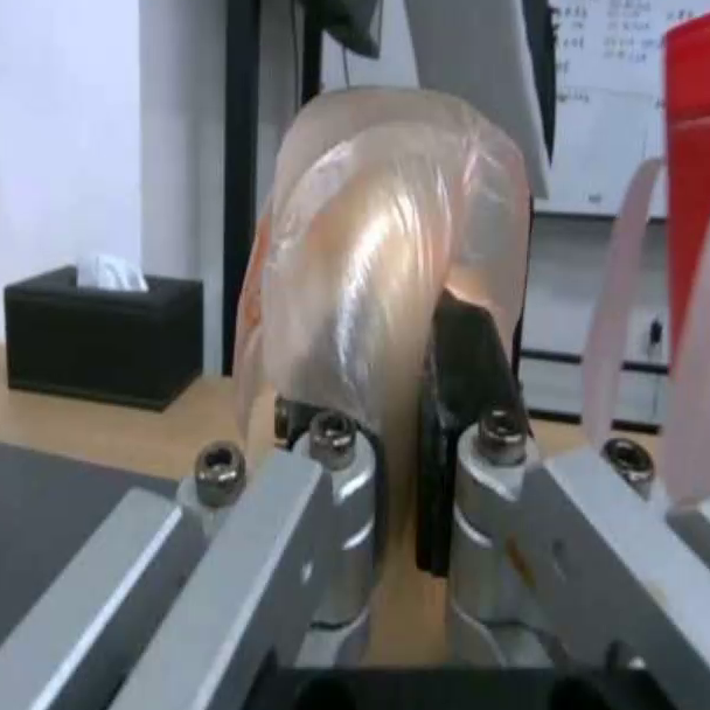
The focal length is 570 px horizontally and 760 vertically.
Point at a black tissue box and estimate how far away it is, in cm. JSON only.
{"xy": [103, 346], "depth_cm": 64.7}
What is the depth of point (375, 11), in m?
1.375
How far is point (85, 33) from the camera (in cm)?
73.9
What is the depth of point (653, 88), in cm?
241.9
